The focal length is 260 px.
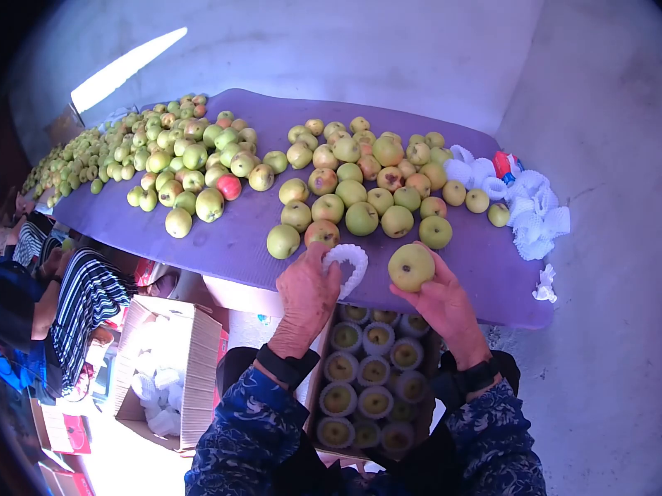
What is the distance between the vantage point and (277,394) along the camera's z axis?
27.5 centimetres

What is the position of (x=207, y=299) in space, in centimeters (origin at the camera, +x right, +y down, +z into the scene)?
(-49.4, 19.6, 91.3)

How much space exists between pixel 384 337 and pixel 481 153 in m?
0.904

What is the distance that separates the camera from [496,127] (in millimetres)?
791

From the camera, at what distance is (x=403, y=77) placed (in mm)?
818

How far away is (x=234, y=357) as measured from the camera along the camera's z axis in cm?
34.2

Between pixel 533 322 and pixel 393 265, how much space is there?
38.9cm

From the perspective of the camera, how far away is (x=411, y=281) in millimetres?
314

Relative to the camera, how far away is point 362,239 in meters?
0.497

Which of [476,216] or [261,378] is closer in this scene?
[261,378]

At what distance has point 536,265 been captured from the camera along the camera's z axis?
18.34 inches

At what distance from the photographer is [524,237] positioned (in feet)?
1.571

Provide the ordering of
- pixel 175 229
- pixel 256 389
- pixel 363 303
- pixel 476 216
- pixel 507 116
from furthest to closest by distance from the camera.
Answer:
pixel 507 116 → pixel 476 216 → pixel 175 229 → pixel 363 303 → pixel 256 389

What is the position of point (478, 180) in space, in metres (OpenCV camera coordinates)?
(0.380, -0.182, 0.567)

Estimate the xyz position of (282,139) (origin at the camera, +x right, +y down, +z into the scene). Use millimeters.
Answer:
(-159, -337, 738)

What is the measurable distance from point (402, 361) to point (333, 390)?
187 millimetres

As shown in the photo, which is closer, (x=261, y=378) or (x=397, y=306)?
(x=261, y=378)

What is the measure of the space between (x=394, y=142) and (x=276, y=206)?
0.312 meters

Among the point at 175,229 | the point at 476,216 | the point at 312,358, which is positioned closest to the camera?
the point at 312,358

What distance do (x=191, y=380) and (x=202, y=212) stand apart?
1.335ft

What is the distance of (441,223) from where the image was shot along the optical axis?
45.9 cm

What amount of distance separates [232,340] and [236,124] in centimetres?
72.8

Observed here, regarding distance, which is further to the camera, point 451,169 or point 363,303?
point 451,169
